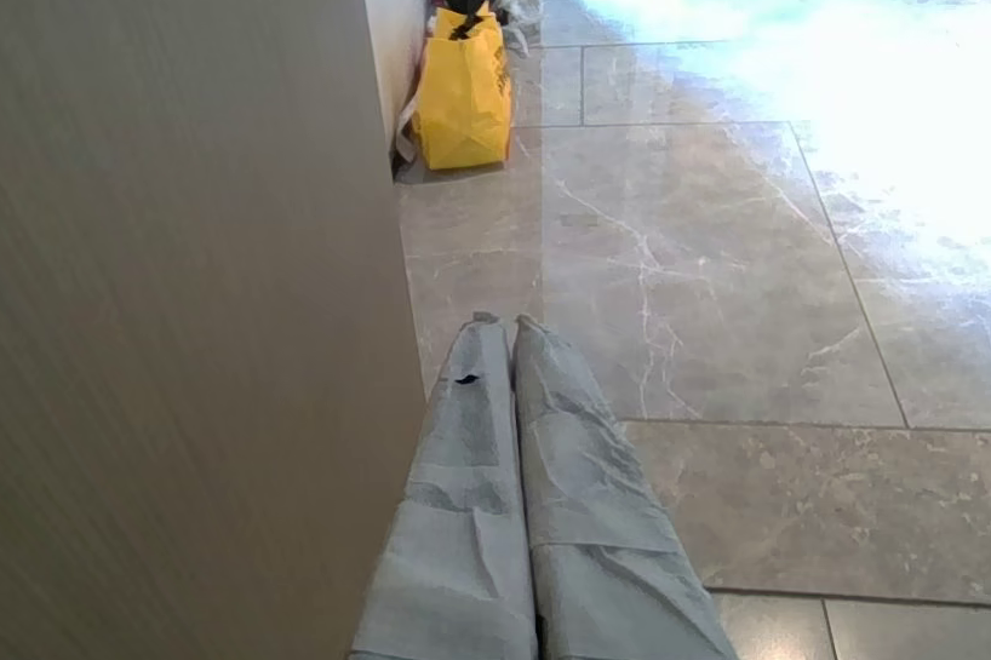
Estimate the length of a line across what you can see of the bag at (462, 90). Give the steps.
Physical size ≈ 27.5 cm
Edges: (462, 16), (462, 166)
Apparent size = 166 - 16 = 150 px
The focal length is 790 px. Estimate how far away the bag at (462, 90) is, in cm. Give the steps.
Distance = focal length * physical size / apparent size = 790 * 27.5 / 150 = 144.8 cm
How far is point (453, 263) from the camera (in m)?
1.33
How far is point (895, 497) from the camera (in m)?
0.92
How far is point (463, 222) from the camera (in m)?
1.42
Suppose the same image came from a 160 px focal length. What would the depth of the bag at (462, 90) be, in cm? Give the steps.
Distance = focal length * physical size / apparent size = 160 * 27.5 / 150 = 29.3 cm
